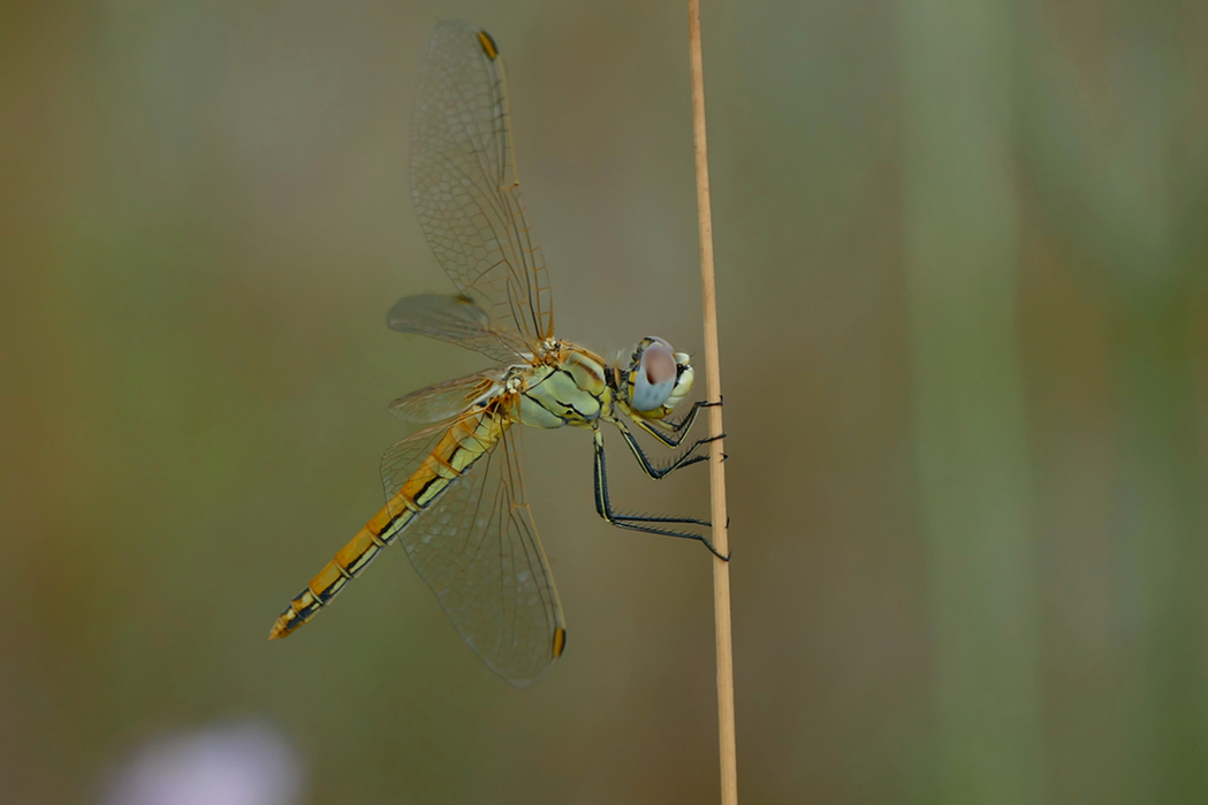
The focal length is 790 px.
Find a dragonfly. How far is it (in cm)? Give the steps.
Position in the image: (521, 388)
Edge pixels: (483, 30), (511, 683)
Span in the image = √((511 - 483)² + (683 - 30)²) = 654 px
Real span ≈ 5.0 cm
Depth = focal length × real span / span in the image = 790 × 5.0 / 654 = 6.0 cm
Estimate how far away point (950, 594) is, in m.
0.063
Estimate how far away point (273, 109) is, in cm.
7.7
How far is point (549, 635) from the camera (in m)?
0.055
